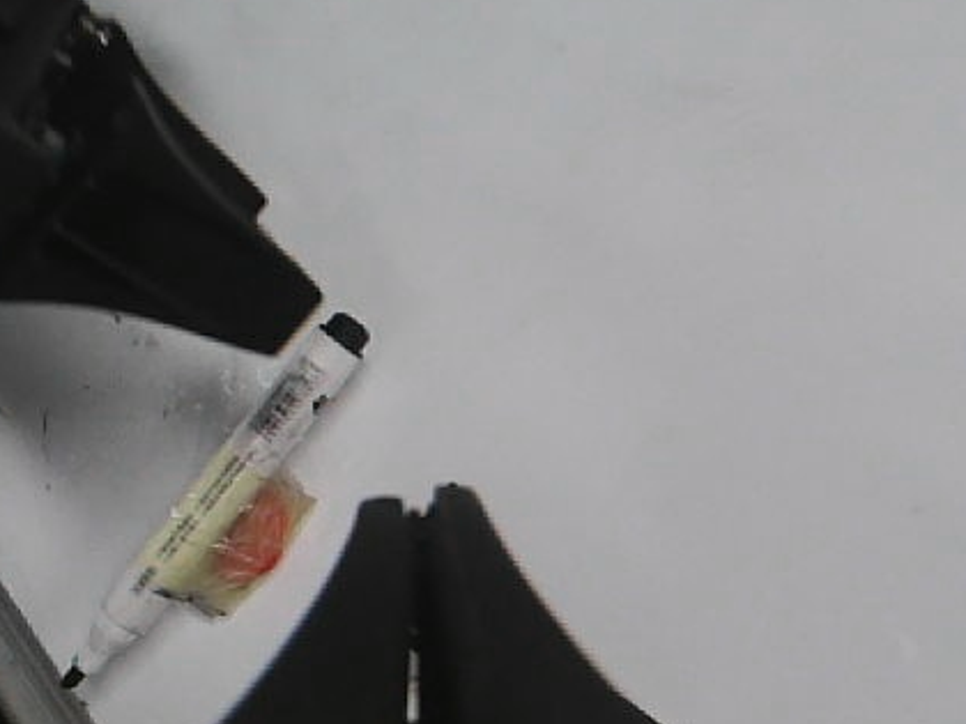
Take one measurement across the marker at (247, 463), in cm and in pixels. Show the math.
Actual size ≈ 13.6 cm
Opposite edges: (81, 680), (355, 323)
Size in pixels = √((355 - 81)² + (680 - 323)²) = 450 px
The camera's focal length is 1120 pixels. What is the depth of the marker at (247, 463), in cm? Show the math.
Depth = focal length · actual size / size in pixels = 1120 · 13.6 / 450 = 33.8 cm
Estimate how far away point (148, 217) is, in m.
0.237
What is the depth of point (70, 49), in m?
0.239
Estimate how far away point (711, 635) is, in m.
0.291
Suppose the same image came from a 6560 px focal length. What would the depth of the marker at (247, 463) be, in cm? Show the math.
Depth = focal length · actual size / size in pixels = 6560 · 13.6 / 450 = 198.3 cm
